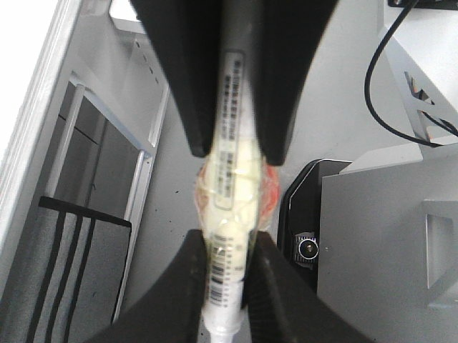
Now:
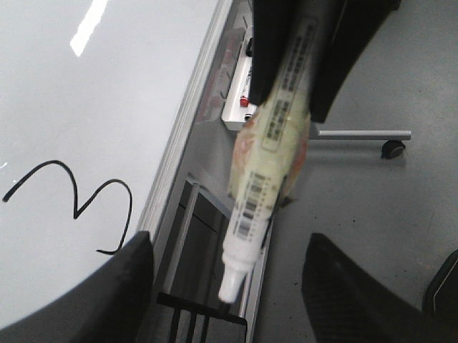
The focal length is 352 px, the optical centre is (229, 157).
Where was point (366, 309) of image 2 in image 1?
on the gripper
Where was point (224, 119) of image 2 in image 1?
[112, 15]
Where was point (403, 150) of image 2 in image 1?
hidden
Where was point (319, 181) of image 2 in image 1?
hidden
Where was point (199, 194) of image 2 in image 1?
[83, 97]
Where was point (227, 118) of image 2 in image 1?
[115, 14]
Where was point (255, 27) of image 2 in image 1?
moved
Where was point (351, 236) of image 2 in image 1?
hidden
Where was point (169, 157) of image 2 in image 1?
[52, 48]
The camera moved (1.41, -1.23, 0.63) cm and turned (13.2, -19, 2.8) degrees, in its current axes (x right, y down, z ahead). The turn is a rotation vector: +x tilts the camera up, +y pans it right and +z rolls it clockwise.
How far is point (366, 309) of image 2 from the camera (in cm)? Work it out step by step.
In image 1: it moves with the camera, so can't triangulate
Depth by eye ≈ 7.4 cm
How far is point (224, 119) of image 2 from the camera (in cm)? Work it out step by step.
In image 1: (112, 15)
Lens distortion: small
Without the rotation = (112, 15) rotated by (-13.2, 19, -2.8) degrees = (232, 110)
Disparity in y = 110 − 119 = -9 px, too small to triangulate
Depth by eye ≈ 52.7 cm
